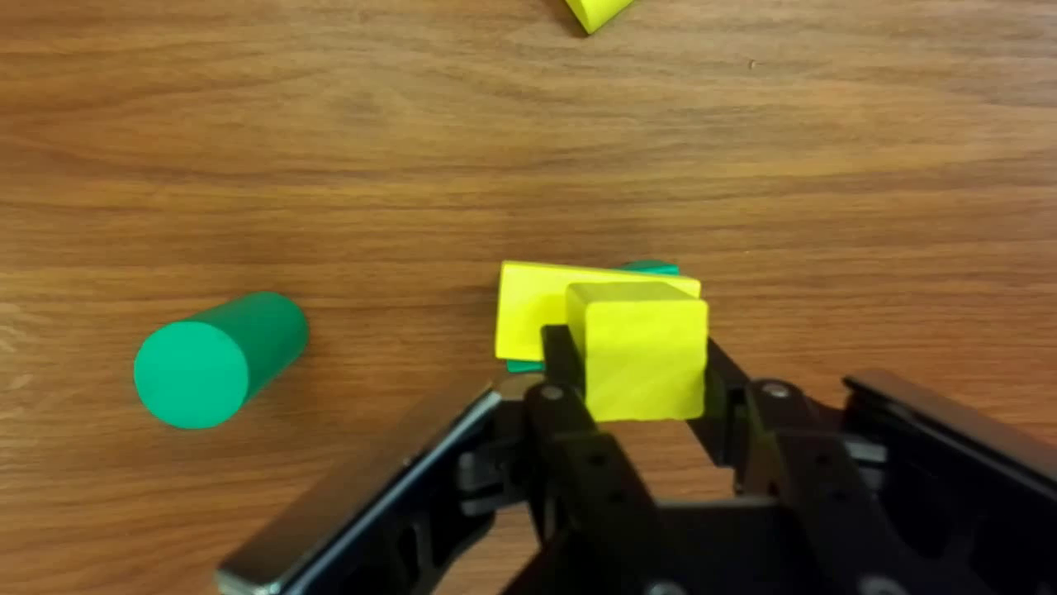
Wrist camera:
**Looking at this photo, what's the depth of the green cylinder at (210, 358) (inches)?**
6.6 inches

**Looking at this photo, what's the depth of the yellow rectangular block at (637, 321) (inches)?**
5.8 inches

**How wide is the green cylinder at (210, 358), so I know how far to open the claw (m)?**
0.030 meters

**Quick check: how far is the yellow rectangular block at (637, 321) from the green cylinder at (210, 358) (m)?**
0.116 meters

